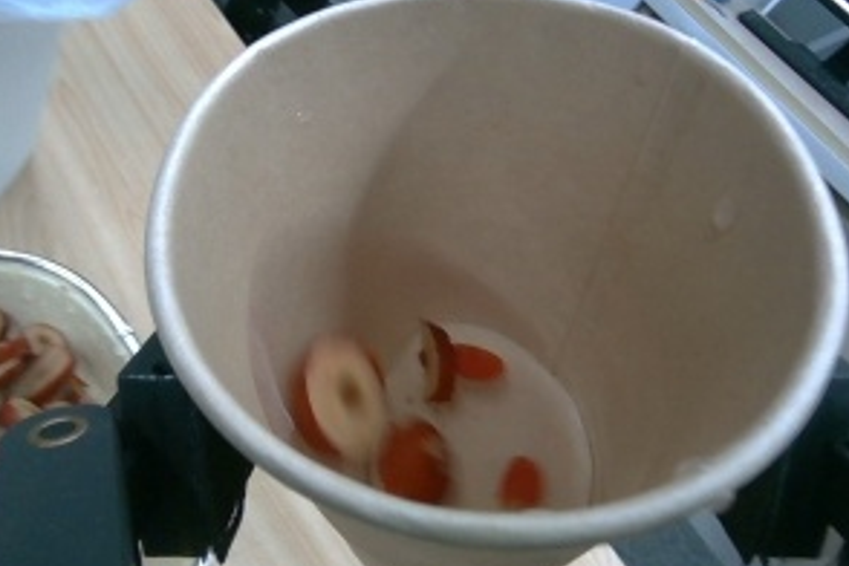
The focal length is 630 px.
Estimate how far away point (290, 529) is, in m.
0.331
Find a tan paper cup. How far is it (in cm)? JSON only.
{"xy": [489, 295], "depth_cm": 15.5}
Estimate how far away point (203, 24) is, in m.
0.577
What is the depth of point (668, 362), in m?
0.098
